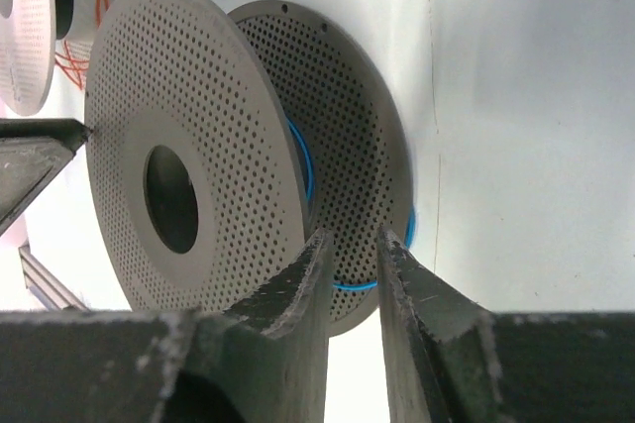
[request] If motion from the white perforated spool seen at <15, 37>'s position to the grey spool seen at <196, 180>'s position continued one more equal step, would it end up to the left or right of the grey spool seen at <196, 180>? Return JSON.
[reply] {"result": "right"}
[request] Exchanging the grey spool seen at <196, 180> with the white perforated spool seen at <15, 37>, does the white perforated spool seen at <15, 37> travel toward the image's right or left side? Return JSON.
[reply] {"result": "right"}
[request] If the grey spool seen at <196, 180> were put where the white perforated spool seen at <15, 37> is and the white perforated spool seen at <15, 37> where the grey spool seen at <196, 180> is, would the white perforated spool seen at <15, 37> be moving toward the camera? Return JSON.
[reply] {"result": "yes"}
